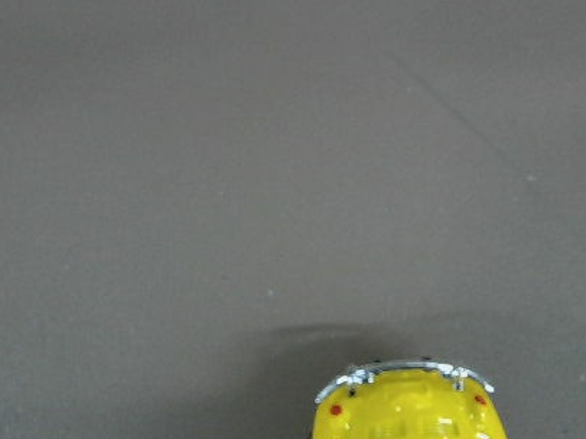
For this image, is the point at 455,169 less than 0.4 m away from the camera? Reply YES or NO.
YES
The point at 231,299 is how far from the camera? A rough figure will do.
It's about 18 cm away.
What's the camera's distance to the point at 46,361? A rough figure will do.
The depth is 19 cm.
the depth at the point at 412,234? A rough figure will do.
It's about 18 cm away.
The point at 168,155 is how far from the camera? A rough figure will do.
The depth is 18 cm.
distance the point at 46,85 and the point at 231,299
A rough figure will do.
Roughly 8 cm.
